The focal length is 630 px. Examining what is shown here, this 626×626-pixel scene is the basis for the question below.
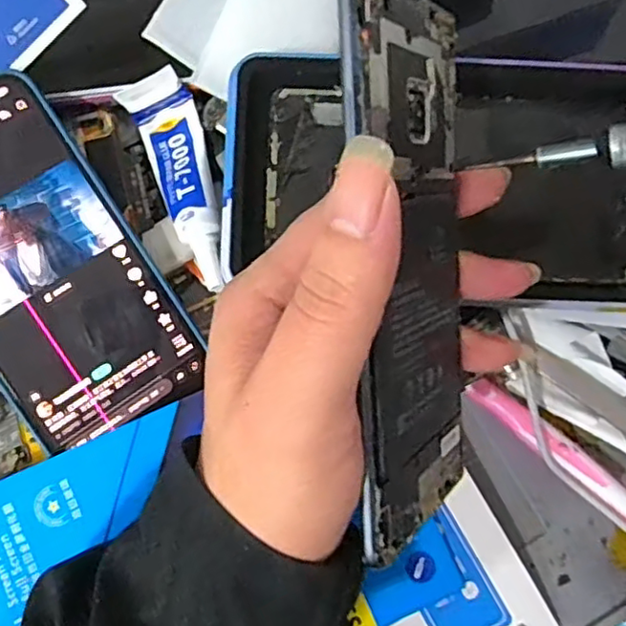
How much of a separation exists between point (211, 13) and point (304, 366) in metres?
0.191

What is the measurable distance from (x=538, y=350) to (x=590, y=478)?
56mm

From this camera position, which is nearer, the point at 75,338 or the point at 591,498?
the point at 75,338

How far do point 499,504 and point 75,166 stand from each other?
232 mm

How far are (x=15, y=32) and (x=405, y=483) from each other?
0.240 m

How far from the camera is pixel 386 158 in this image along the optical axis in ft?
0.470

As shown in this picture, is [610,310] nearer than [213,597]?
No

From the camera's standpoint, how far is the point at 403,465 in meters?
0.187

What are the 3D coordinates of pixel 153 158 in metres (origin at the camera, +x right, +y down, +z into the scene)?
(-0.074, -0.071, 0.282)

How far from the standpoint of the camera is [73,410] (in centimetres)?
25.5

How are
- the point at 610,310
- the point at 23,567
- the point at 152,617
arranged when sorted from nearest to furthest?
the point at 152,617
the point at 23,567
the point at 610,310

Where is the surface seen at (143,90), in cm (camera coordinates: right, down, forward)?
(-7.6, -9.9, 27.2)

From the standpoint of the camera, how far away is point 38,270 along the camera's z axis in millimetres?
251

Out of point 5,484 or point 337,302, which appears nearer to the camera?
point 337,302

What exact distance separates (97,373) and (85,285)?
3.7cm

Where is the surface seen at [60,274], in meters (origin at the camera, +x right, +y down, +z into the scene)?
(-0.106, -0.016, 0.254)

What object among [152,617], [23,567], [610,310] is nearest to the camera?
[152,617]

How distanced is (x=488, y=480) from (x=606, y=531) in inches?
2.01

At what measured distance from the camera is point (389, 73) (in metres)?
0.167

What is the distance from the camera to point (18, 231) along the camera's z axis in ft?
0.817

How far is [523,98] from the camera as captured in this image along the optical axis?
0.271 m

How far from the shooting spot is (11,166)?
249 mm

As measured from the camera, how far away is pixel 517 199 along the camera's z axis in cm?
27.6
